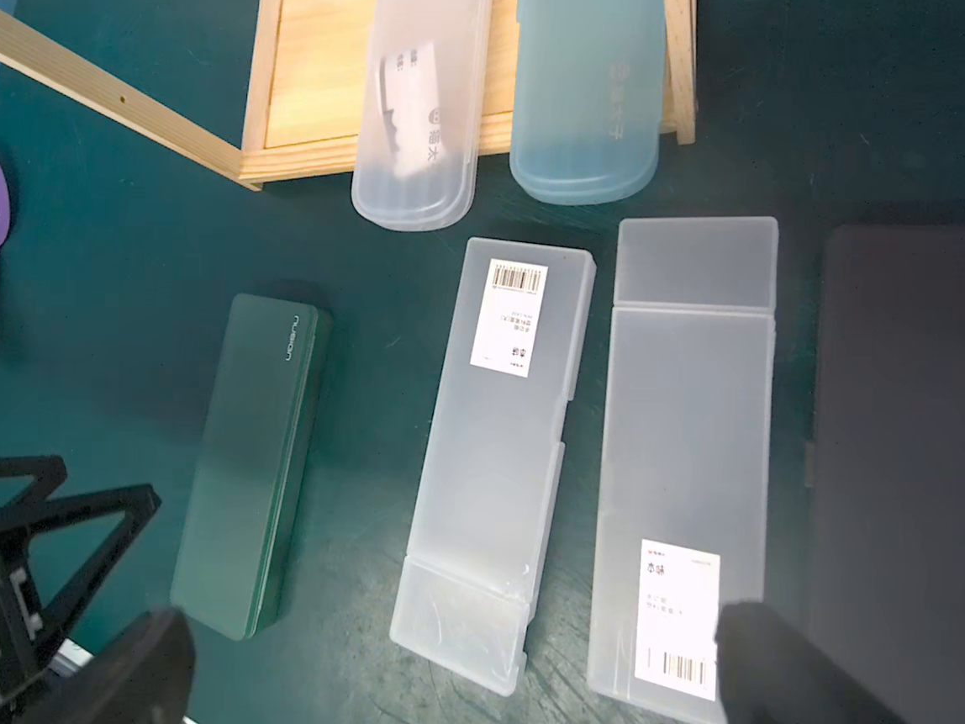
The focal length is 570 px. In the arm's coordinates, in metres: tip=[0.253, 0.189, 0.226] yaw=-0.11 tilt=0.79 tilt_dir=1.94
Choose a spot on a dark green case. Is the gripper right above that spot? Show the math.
Dark green case: at (255, 462)
Spot straight below the gripper: (614, 536)
Offset right in the image ≈ -0.224 m
Offset up in the image ≈ 0.032 m
Image right, in the arm's axes = (cos(yaw), sin(yaw)) = (cos(-0.11), sin(-0.11)) = (0.994, -0.110)
Image up, in the arm's axes = (-sin(yaw), cos(yaw)) = (0.110, 0.994)
Move = offset right * image right + offset up * image up = -0.224 * (0.994, -0.110) + 0.032 * (0.110, 0.994) = (-0.219, 0.056) m
Target = tip + move = (0.253, 0.189) + (-0.219, 0.056) = (0.034, 0.245) m
Distance to move = sqrt((-0.219)^2 + 0.056^2) = 0.226 m
Lined up (within 0.02 m)? 0.226 >= 0.02, so no
